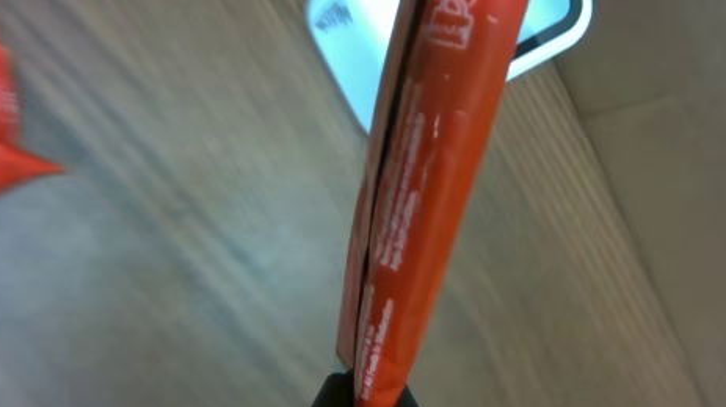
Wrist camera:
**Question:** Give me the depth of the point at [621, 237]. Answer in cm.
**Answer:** 37.3 centimetres

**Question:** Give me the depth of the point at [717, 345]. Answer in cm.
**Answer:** 36.8 centimetres

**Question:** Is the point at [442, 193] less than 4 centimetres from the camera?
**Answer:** no

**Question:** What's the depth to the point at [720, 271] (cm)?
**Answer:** 33.8 centimetres

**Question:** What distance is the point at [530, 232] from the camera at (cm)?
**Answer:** 34.2 centimetres

